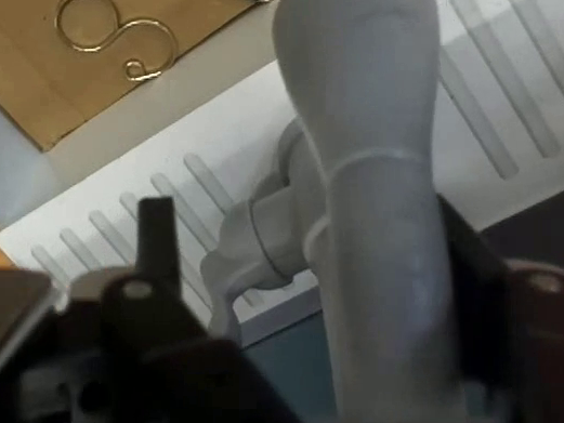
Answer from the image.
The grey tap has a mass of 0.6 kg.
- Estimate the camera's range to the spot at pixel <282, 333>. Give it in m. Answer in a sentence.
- The camera is 0.367 meters from the spot at pixel <282, 333>.
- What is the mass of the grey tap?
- The grey tap has a mass of 0.6 kg.
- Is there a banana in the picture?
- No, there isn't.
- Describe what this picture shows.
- A close-up from a gripper shows a grey plastic-looking faucet in front of a white ridged surface, with a curled metal wire on a brown piece at the top left.
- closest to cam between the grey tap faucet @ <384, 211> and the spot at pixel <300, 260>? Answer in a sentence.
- The closer one is the grey tap faucet @ <384, 211>.
